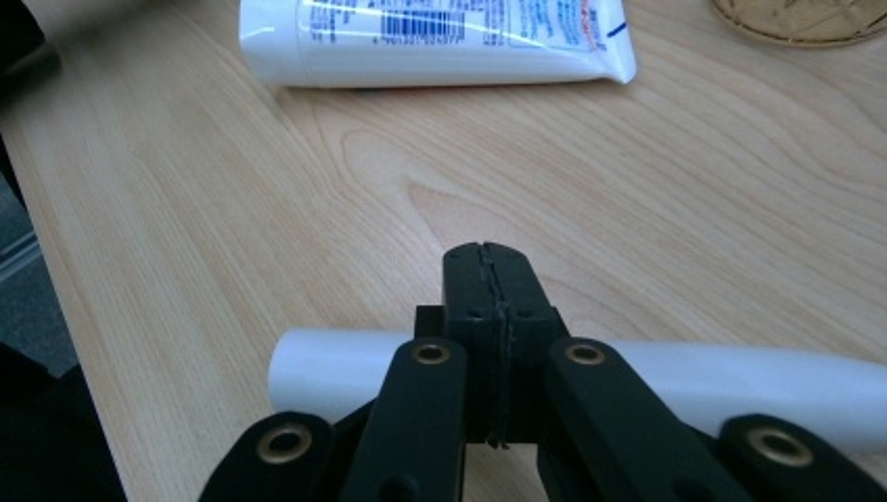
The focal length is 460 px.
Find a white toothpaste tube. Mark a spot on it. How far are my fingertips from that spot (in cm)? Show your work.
Where the fingertips would meet: at (478, 277), depth ≈ 11.2 cm
White toothpaste tube: at (440, 42), depth ≈ 17.1 cm
Forward = object depth − fingertip depth = 17.1 − 11.2 = 5.9 cm
Right of the fingertips ≈ -1.0 cm
Down from the fingertips ≈ -8.5 cm
Distance = √(forward² + right² + down²) = √(5.9² + (-1.0)² + (-8.5)²) = 10.4 cm
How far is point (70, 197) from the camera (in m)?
0.200
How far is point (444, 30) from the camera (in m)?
0.170
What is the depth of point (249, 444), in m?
0.055
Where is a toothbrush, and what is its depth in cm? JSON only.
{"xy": [733, 388], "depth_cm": 8.3}
